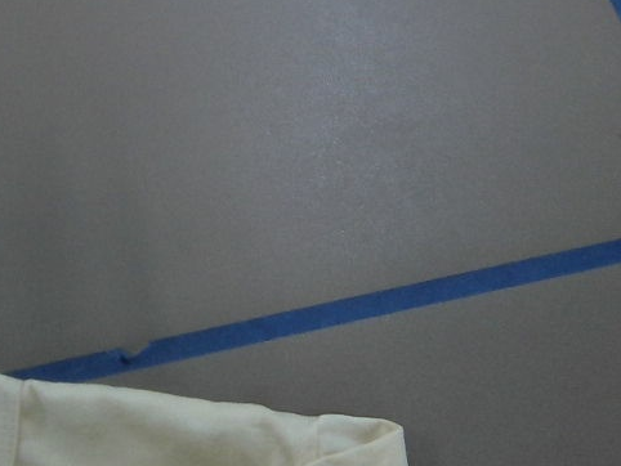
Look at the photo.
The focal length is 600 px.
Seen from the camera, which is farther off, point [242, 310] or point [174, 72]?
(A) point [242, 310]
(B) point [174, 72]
B
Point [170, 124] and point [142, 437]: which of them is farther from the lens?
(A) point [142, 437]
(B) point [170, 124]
B
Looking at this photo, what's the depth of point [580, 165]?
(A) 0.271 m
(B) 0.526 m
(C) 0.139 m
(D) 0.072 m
A
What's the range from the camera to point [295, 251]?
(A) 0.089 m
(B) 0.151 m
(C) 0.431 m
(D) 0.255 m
D
